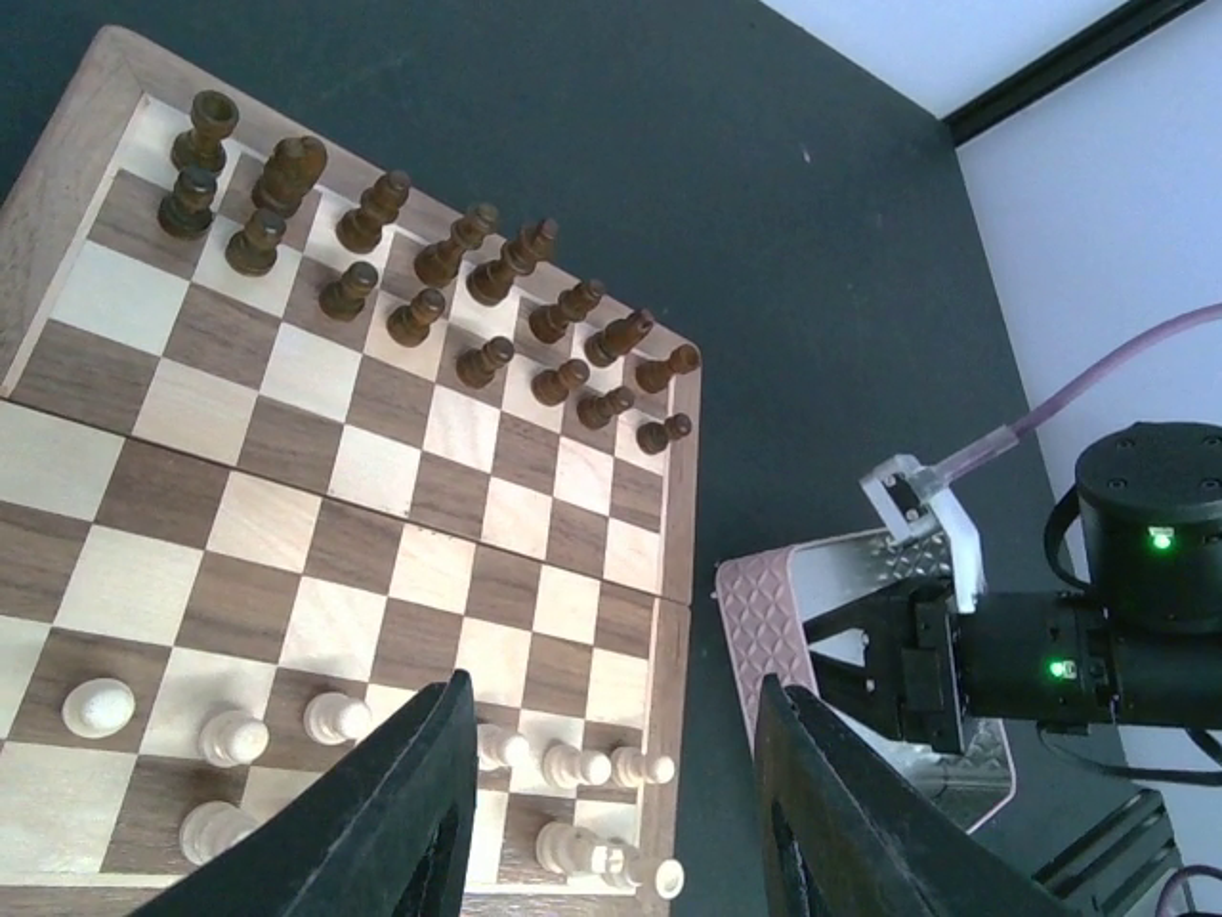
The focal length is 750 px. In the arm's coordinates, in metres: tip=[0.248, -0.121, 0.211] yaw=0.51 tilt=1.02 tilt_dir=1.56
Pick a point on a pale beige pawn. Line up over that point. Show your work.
Pale beige pawn: pixel (214, 826)
Where the gripper would land: (274, 744)
Gap right in the image ≈ -0.008 m
Gap up in the image ≈ -0.022 m
Image right, in the arm's axes = (cos(yaw), sin(yaw)) = (cos(0.51), sin(0.51)) = (0.873, 0.488)
Image up, in the arm's axes = (-sin(yaw), cos(yaw)) = (-0.488, 0.873)
Move = gap right × image right + gap up × image up = -0.008 × (0.873, 0.488) + (-0.022) × (-0.488, 0.873) = (0.004, -0.023) m
Goal = tip + move = (0.248, -0.121) + (0.004, -0.023) = (0.252, -0.144) m
Distance to move = √(0.004² + (-0.023)²) = 0.023 m
Lined up to begin with (within 0.02 m)? 0.023 ≥ 0.02, so no
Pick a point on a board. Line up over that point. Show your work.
Board: pixel (264, 507)
Where the gripper would land: (274, 744)
Gap right in the image ≈ -0.009 m
Gap up in the image ≈ 0.074 m
Image right, in the arm's axes = (cos(yaw), sin(yaw)) = (cos(0.51), sin(0.51)) = (0.873, 0.488)
Image up, in the arm's axes = (-sin(yaw), cos(yaw)) = (-0.488, 0.873)
Move = gap right × image right + gap up × image up = -0.009 × (0.873, 0.488) + 0.074 × (-0.488, 0.873) = (-0.044, 0.060) m
Goal = tip + move = (0.248, -0.121) + (-0.044, 0.060) = (0.204, -0.061) m
Distance to move = √((-0.044)² + 0.060²) = 0.074 m
Lined up to begin with (within 0.02 m)? 0.074 ≥ 0.02, so no
